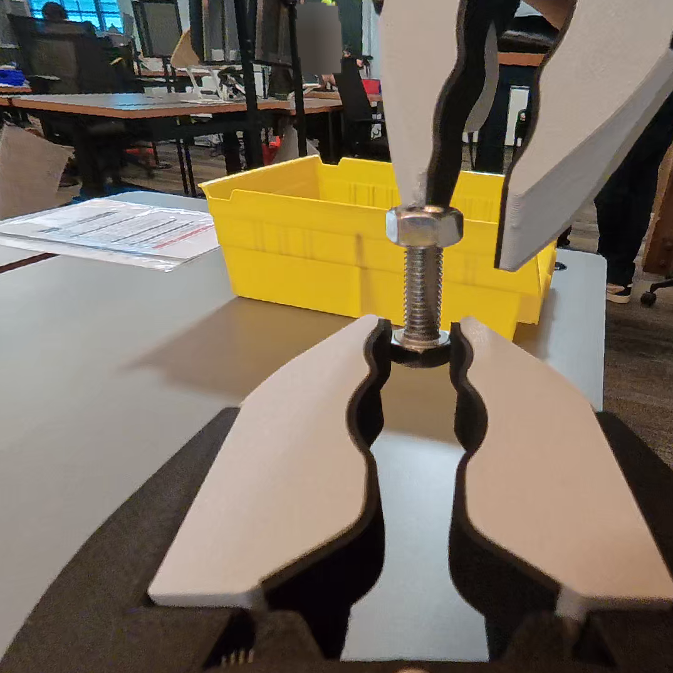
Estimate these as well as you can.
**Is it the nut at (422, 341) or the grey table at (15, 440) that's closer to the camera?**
It's the nut.

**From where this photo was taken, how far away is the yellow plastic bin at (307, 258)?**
Roughly 44.0 cm.

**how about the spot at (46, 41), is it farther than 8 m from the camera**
No.

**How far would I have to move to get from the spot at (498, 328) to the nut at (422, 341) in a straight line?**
They're about 29.2 cm apart.

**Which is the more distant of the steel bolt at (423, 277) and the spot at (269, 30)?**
The spot at (269, 30) is more distant.

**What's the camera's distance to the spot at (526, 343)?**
I'd estimate 40.6 cm.

